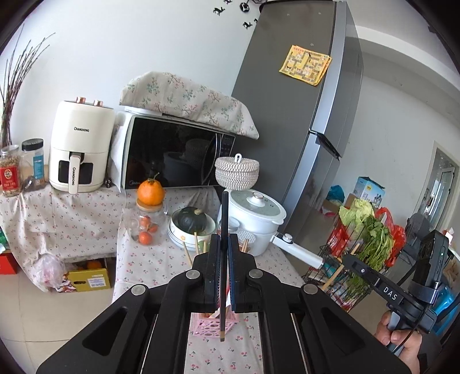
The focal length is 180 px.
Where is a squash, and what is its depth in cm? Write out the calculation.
Position in the image: (192, 221)
Opposite edges: (177, 215), (206, 225)
Apparent size = √((206 - 177)² + (225 - 215)²) = 31 px
Actual size ≈ 10.1 cm
Depth = focal length × actual size / apparent size = 180 × 10.1 / 31 = 58.6 cm
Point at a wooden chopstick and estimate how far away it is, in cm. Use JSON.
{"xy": [187, 255], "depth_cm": 51.3}
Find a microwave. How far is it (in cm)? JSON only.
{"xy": [176, 150], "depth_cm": 60.0}
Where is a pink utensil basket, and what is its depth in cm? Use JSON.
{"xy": [208, 327], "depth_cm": 27.8}
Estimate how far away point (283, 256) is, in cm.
66.5
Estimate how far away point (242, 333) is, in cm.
32.6
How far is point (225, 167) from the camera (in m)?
0.616
